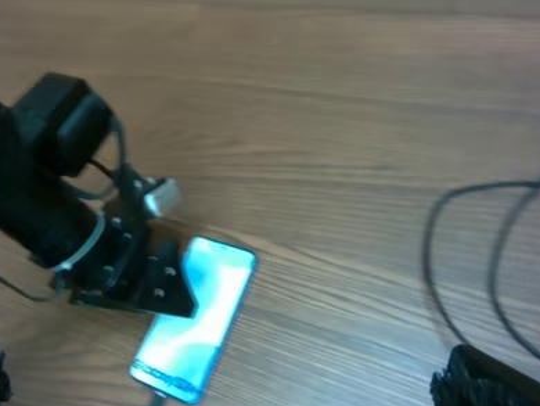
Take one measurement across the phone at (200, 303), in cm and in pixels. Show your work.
Actual size ≈ 15.7 cm
Endpoints: (161, 393), (226, 244)
Apparent size = √((226 − 161)² + (393 − 244)²) = 163 px
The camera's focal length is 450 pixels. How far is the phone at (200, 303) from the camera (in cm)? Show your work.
Distance from the camera = focal length × actual size ÷ apparent size = 450 × 15.7 ÷ 163 = 43.3 cm
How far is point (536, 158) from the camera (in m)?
0.457
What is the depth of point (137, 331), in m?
0.459
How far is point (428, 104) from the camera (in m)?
0.521
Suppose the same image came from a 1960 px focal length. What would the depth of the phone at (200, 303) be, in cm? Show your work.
Distance from the camera = focal length × actual size ÷ apparent size = 1960 × 15.7 ÷ 163 = 188.8 cm
